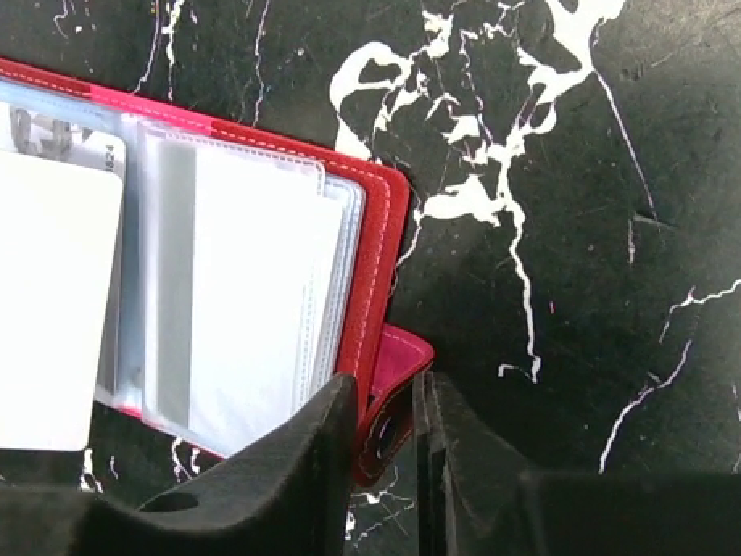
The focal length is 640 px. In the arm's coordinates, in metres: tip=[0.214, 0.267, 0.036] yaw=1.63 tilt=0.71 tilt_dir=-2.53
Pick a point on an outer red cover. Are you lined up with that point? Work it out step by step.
Outer red cover: at (408, 355)
Where the gripper would land if lowered straight down: (414, 358)
Gap right in the image ≈ -0.001 m
Gap up in the image ≈ 0.001 m
Image right, in the arm's axes = (cos(yaw), sin(yaw)) = (cos(1.63), sin(1.63)) = (-0.059, 0.998)
Image up, in the arm's axes = (-sin(yaw), cos(yaw)) = (-0.998, -0.059)
Move = gap right × image right + gap up × image up = -0.001 × (-0.059, 0.998) + 0.001 × (-0.998, -0.059) = (-0.001, -0.001) m
Target = tip + move = (0.214, 0.267) + (-0.001, -0.001) = (0.213, 0.266) m
Distance to move = √((-0.001)² + (-0.001)²) = 0.001 m
Lined up (within 0.02 m)? 0.001 < 0.02, so yes
